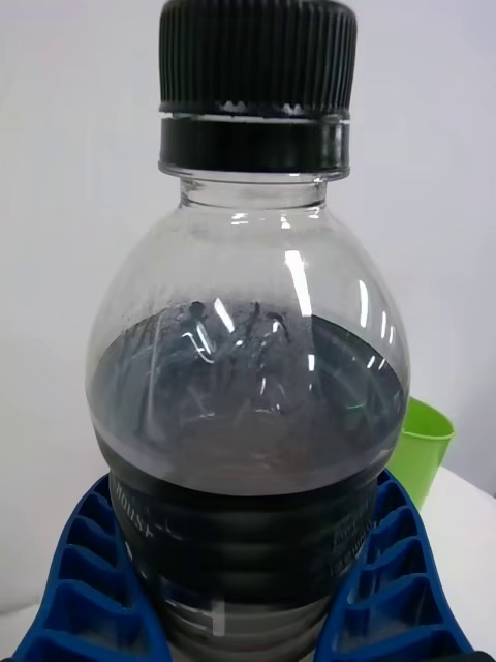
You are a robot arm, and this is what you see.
depth at the spot at pixel (386, 61) - 488 mm.
closest to lens, the spot at pixel (86, 237) or the spot at pixel (462, 63) - The spot at pixel (86, 237).
lens-to-spot at pixel (86, 72) distance - 316 mm.
which farther the spot at pixel (35, 531) vs the spot at pixel (50, 108) - The spot at pixel (35, 531).
camera range to the spot at pixel (64, 132) - 321 mm.
